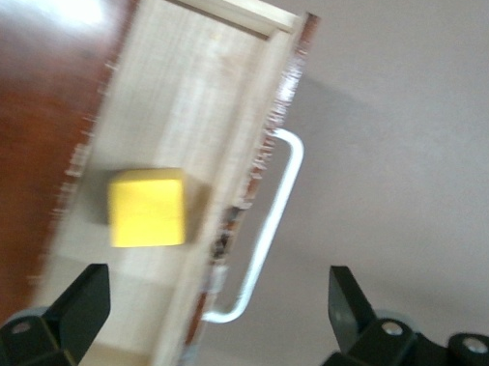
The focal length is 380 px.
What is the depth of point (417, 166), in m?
0.464
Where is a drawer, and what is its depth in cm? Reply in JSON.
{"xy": [199, 91], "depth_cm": 29.5}
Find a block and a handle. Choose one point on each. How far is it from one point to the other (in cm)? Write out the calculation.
Block: pixel (146, 197), depth ~ 26.8 cm
Handle: pixel (273, 216), depth ~ 45.9 cm
Offset in the image plane ~ 11.8 cm
Depth offset = 45.9 - 26.8 = 19.1 cm
Total distance = sqrt(offset in the image plane**2 + depth offset**2) = sqrt(11.8**2 + 19.1**2) = 22.5 cm
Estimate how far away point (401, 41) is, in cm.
44.8
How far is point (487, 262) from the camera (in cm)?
48.2
